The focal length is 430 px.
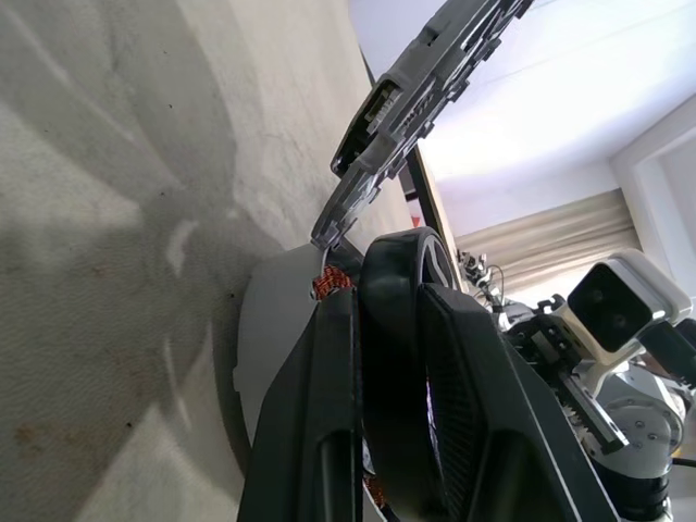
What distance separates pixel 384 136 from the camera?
0.11 metres

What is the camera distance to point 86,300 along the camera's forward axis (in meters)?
0.09

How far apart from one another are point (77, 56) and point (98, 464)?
8.9cm

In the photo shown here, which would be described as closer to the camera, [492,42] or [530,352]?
[492,42]

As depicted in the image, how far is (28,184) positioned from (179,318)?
0.05m

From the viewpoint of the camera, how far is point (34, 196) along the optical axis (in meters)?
0.08

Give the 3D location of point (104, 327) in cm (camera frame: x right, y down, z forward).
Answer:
(-5.0, 1.4, 8.7)

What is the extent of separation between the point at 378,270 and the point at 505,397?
0.04 m

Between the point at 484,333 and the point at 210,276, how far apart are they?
8.5 centimetres

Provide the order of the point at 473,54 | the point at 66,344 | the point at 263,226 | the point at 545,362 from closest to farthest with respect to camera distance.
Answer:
1. the point at 66,344
2. the point at 473,54
3. the point at 263,226
4. the point at 545,362

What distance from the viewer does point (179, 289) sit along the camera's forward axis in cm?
11.3

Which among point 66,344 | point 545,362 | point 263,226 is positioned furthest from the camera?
point 545,362

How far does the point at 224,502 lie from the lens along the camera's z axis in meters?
0.11

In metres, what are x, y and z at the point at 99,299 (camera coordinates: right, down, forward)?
(-0.052, 0.008, 0.087)

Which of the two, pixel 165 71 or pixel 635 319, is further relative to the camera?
pixel 635 319

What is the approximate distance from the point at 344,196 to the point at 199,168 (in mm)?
53

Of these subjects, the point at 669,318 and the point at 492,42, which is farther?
the point at 669,318

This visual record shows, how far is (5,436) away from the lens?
0.07 meters

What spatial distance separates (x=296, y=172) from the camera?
233 millimetres

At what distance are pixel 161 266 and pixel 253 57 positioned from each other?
144 millimetres

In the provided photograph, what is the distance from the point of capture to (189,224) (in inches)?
4.91

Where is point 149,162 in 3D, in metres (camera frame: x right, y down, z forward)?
(-0.054, -0.026, 0.114)

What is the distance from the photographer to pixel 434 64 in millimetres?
100
